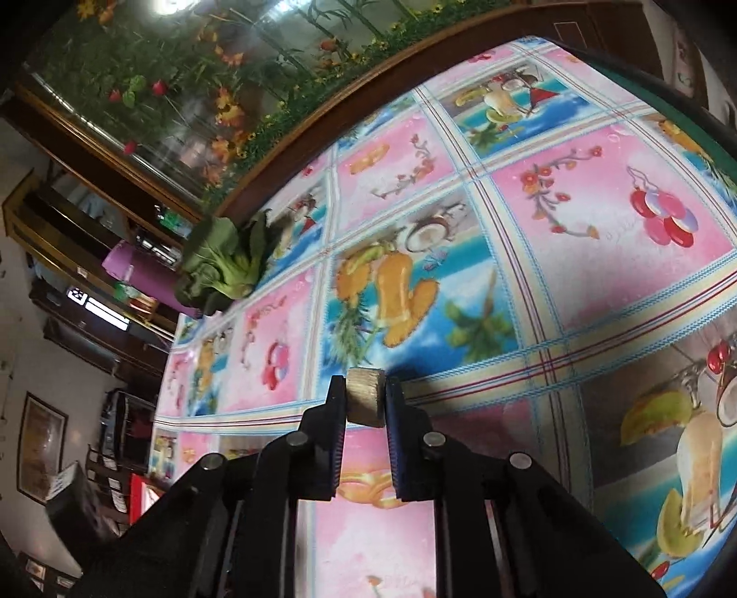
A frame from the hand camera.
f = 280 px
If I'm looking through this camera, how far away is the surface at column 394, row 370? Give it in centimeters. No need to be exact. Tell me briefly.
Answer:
It's about 15 centimetres away.
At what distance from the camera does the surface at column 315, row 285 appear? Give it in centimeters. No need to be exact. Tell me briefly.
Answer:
About 24 centimetres from the camera.
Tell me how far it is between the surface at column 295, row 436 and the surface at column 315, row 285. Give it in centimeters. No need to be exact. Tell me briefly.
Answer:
Close to 17 centimetres.
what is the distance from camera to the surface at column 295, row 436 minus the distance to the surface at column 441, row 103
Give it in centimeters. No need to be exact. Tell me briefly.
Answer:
-15 centimetres.
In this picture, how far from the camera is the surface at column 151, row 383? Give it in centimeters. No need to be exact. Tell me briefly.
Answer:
Somewhere near 313 centimetres.
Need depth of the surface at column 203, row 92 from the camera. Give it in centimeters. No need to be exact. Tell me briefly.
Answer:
It's about 74 centimetres away.
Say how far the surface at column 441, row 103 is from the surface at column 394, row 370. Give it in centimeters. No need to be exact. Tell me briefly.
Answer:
I'd say 27 centimetres.
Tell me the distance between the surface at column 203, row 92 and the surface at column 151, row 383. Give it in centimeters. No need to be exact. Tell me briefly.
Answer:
Roughly 391 centimetres.
